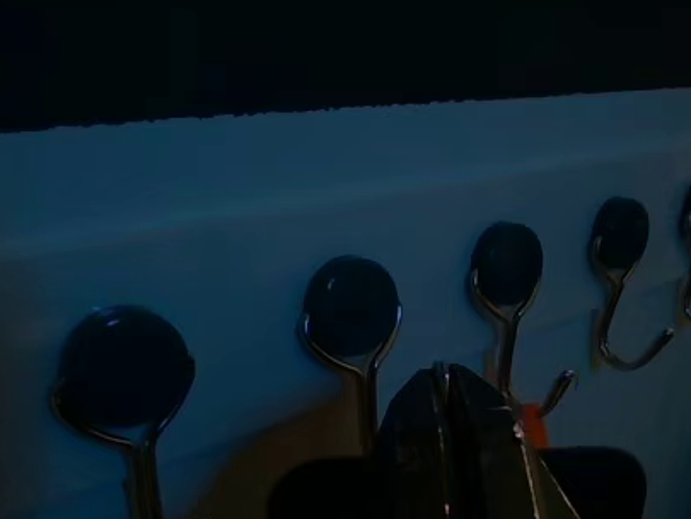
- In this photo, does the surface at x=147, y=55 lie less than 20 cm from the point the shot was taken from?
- Yes.
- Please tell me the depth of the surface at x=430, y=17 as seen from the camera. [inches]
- It's roughly 5.3 in from the lens.
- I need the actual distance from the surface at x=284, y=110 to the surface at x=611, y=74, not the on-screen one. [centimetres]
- Best guess: 9.2 cm.
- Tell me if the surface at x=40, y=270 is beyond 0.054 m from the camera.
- Yes.
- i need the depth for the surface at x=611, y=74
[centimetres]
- Around 16.7 cm.
